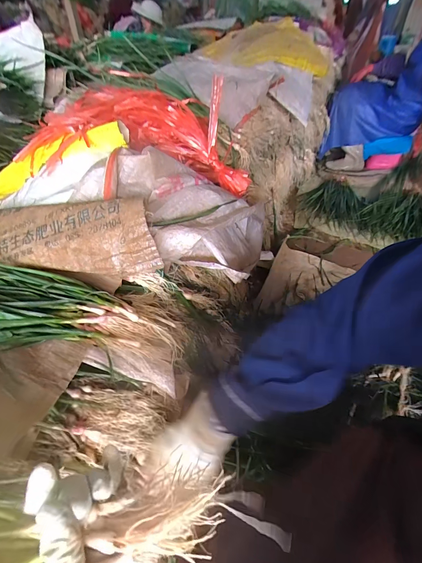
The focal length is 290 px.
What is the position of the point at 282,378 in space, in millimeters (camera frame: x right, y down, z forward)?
(86, 117, 346)

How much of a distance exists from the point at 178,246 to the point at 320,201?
127.6 centimetres

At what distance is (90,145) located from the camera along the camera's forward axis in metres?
0.582

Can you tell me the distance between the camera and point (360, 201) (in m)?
1.619

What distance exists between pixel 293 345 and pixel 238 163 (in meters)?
0.571

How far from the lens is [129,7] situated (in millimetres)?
1559

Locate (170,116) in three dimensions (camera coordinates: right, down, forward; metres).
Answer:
(-0.090, -0.364, 0.632)

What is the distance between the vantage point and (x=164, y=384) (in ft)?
1.504

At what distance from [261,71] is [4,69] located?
867 millimetres

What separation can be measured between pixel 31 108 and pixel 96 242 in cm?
78.6

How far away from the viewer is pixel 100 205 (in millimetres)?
462

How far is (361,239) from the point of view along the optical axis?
4.510 feet

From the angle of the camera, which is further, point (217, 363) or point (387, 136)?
point (387, 136)

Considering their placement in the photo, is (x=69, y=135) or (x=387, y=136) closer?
(x=69, y=135)

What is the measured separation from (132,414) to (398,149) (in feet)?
7.542

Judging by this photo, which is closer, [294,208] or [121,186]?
[121,186]

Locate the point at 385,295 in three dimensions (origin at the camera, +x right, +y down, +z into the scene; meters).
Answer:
(0.162, 0.013, 0.267)

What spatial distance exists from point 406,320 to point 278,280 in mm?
872

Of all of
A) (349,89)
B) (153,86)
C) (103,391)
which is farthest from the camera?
(349,89)

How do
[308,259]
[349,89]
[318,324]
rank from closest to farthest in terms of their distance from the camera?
[318,324], [308,259], [349,89]

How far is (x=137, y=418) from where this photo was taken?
447 millimetres

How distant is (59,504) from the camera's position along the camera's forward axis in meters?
0.187

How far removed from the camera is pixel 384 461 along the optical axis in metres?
0.371
